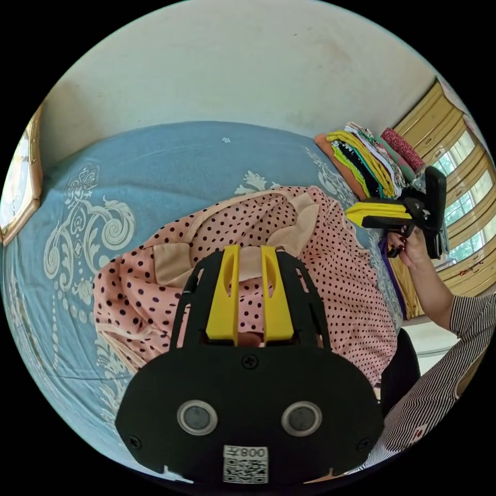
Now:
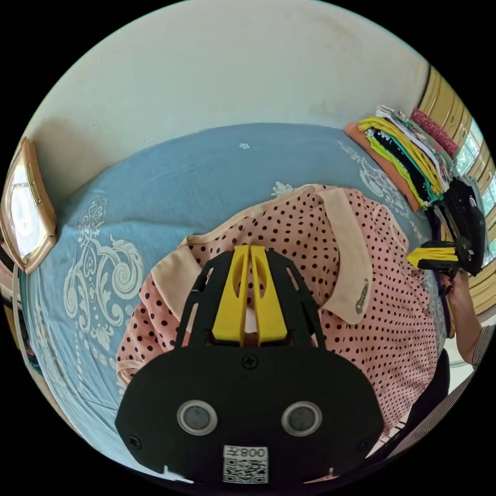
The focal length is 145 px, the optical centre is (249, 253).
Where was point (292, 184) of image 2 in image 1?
[260, 174]
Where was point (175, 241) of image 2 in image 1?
[166, 203]
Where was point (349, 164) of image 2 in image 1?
[310, 167]
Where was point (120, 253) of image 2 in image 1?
[112, 211]
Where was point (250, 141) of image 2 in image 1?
[231, 136]
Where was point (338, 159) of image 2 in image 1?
[302, 161]
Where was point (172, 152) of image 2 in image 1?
[164, 135]
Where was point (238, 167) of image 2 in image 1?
[220, 155]
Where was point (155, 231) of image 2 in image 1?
[148, 194]
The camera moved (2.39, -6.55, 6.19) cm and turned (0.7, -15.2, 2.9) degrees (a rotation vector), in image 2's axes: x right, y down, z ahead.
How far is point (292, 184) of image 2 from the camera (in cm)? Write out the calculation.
Match in image 1: (260, 174)
Lens distortion: too large to triangulate
Depth by eye ≈ 27.6 cm
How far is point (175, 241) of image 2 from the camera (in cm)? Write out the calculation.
Match in image 1: (166, 203)
Lens distortion: too large to triangulate
Depth by eye ≈ 21.1 cm
